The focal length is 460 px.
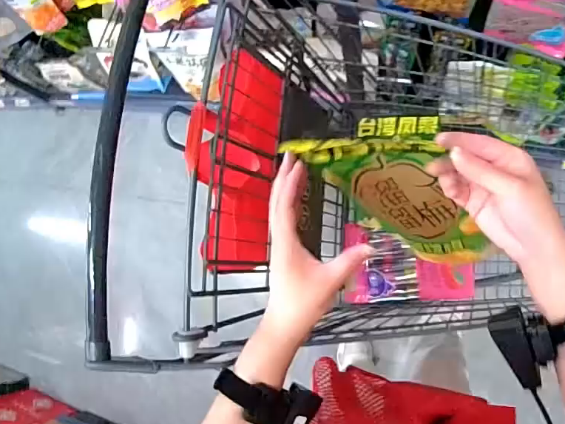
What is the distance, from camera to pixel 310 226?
2.468 feet

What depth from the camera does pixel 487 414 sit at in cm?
44.4

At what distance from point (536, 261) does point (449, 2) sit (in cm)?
60.9

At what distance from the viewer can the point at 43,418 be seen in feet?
4.406

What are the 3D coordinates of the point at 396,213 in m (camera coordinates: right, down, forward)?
(0.117, 0.001, 0.460)

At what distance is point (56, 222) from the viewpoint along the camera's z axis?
5.780 ft

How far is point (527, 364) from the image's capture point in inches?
12.41

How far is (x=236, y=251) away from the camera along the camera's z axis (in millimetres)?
620

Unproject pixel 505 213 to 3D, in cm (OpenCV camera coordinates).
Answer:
(16.7, 0.0, 31.4)

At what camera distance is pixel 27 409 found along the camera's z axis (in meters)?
1.378

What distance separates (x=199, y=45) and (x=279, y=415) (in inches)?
35.96

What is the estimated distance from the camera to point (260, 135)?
618 mm

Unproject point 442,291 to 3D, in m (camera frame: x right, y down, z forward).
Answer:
(0.306, 0.154, 0.833)

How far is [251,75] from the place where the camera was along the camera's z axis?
1.999 ft
